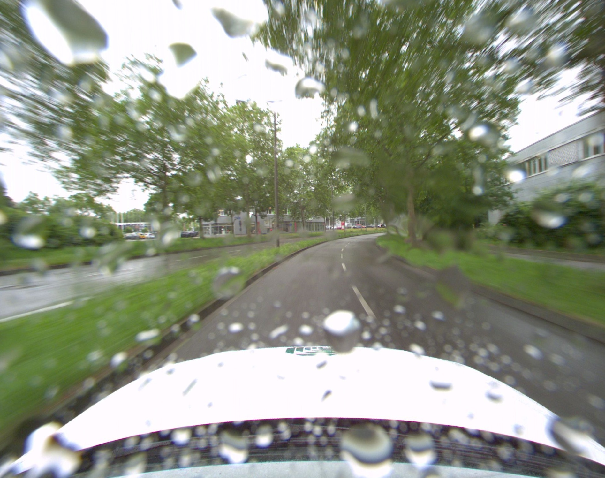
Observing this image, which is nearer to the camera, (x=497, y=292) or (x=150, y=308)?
(x=150, y=308)

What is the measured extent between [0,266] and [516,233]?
90.0ft

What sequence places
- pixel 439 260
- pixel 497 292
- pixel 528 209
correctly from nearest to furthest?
1. pixel 497 292
2. pixel 439 260
3. pixel 528 209

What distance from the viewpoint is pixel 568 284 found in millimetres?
6751

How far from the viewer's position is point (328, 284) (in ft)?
29.2

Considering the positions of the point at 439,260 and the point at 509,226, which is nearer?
the point at 439,260

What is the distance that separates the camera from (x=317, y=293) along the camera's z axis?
25.4 feet

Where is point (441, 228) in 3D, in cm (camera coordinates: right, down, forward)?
(1804, -141, 3980)

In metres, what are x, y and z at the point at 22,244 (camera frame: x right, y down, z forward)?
(-20.45, 0.40, 23.00)

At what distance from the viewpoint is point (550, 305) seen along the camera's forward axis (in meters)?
5.58

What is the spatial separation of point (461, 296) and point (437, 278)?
10.6ft

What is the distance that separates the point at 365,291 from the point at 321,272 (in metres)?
3.89

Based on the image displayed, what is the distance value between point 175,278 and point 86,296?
2.82 meters

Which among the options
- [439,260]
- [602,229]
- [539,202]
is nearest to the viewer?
[439,260]

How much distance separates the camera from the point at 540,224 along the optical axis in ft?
61.4

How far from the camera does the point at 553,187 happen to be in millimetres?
16137

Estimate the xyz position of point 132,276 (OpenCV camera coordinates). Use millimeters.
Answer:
(-3521, 769, 6494)

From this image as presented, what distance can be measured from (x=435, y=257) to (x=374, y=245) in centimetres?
1768

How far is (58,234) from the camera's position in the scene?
82.8 feet

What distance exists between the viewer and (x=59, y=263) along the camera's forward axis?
44.6ft

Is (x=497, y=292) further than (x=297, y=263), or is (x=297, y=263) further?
(x=297, y=263)

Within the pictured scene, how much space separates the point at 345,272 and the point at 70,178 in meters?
20.9

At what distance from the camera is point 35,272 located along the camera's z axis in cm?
1231
